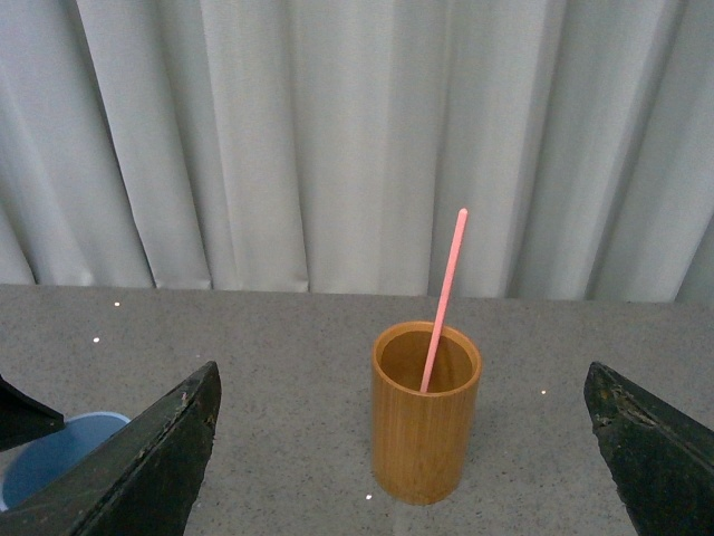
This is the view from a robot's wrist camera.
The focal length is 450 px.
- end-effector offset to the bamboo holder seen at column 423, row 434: right by 3.9cm, down by 19.0cm, forward by 14.2cm
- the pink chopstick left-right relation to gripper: right
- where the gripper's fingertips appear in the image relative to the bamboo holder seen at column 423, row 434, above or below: above
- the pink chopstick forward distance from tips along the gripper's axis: 21.7cm
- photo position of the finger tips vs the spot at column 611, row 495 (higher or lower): higher
